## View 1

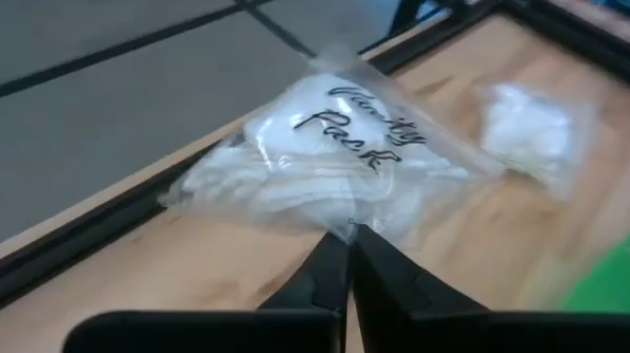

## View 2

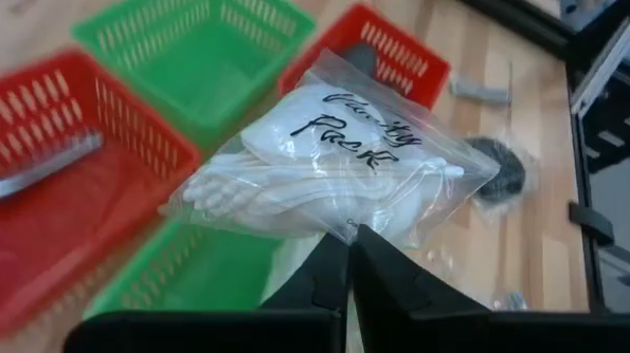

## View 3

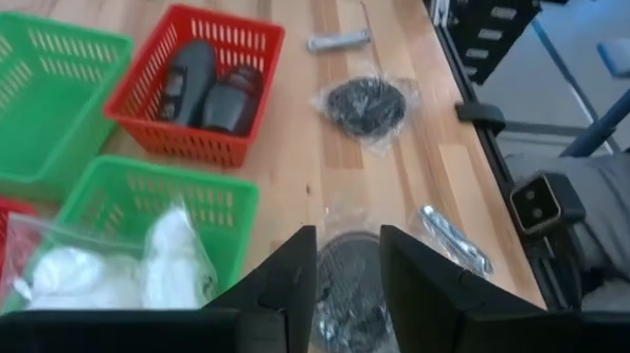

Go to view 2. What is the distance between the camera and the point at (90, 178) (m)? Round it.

0.24 metres

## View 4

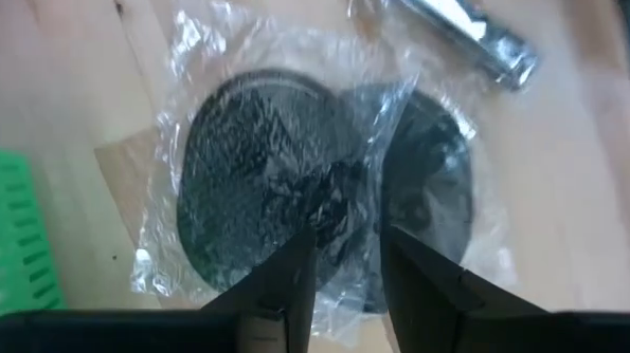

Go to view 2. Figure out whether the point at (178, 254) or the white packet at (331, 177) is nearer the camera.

the white packet at (331, 177)

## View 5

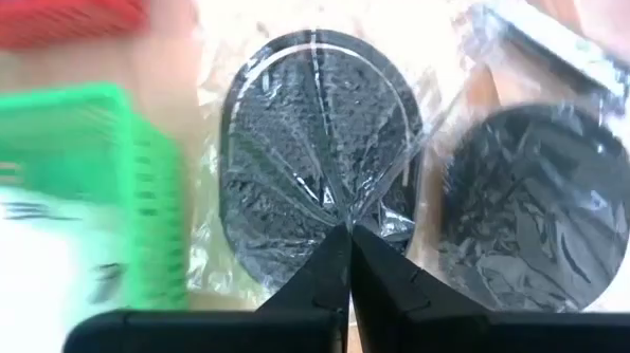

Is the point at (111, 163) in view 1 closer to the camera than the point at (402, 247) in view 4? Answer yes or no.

no

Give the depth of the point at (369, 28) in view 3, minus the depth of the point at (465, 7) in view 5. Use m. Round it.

0.30 metres

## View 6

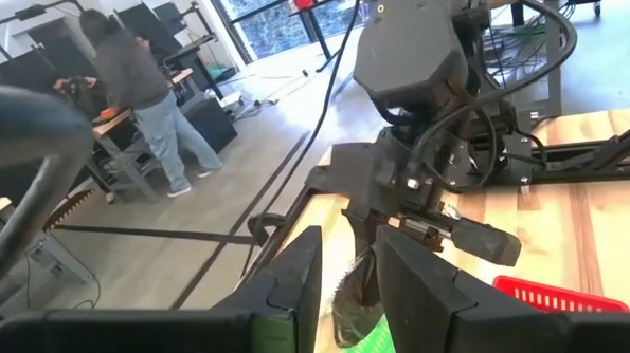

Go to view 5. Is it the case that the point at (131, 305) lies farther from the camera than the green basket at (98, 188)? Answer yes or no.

no

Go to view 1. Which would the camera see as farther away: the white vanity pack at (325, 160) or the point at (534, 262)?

the point at (534, 262)

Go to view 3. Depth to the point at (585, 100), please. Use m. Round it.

1.89 metres

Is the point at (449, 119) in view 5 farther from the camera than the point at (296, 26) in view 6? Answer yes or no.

no

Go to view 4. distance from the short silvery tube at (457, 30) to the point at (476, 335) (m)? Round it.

0.12 metres

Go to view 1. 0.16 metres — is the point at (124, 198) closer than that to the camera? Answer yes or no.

no

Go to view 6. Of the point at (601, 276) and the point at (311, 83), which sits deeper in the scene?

the point at (311, 83)

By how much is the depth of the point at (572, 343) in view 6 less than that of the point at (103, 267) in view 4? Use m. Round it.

0.11 metres

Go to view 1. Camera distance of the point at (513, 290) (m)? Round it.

0.26 metres

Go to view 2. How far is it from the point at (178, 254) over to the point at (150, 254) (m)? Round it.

0.04 metres

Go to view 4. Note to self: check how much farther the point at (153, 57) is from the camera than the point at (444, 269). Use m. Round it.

0.07 metres

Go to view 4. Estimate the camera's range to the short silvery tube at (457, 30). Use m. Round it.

0.14 metres

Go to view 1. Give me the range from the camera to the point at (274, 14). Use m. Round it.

1.99 metres

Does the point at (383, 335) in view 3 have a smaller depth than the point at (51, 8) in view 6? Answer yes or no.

yes

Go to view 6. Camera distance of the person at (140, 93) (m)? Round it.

2.83 metres

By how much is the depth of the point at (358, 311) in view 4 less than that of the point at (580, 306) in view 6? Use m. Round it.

0.18 metres

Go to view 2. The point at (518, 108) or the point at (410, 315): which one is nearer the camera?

the point at (410, 315)

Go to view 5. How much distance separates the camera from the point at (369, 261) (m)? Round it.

0.08 metres

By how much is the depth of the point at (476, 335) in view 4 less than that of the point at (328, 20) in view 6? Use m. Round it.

4.71 metres

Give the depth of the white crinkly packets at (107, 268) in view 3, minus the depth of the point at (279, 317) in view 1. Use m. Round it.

0.17 metres

